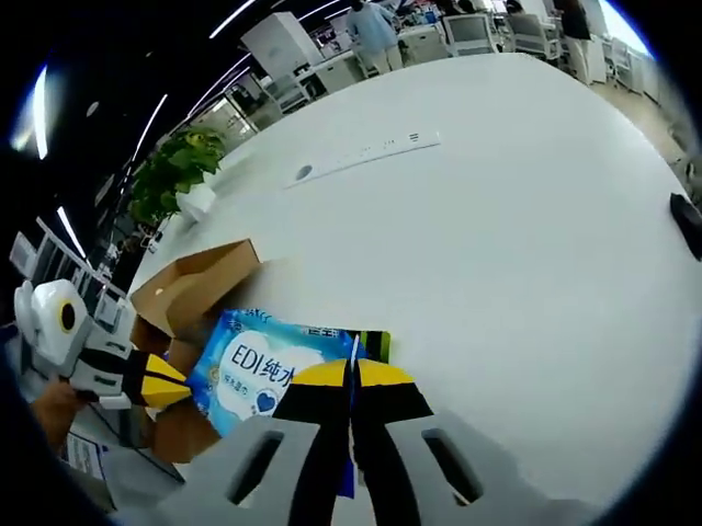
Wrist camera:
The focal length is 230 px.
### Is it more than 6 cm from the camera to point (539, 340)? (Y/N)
Y.

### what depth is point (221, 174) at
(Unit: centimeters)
Roughly 83 cm.

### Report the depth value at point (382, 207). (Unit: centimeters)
Roughly 26 cm.

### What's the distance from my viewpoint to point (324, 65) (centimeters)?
Roughly 213 cm.

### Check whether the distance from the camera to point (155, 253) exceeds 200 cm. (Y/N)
N.

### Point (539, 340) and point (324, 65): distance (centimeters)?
Roughly 325 cm.

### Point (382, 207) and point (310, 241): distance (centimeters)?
Roughly 10 cm.

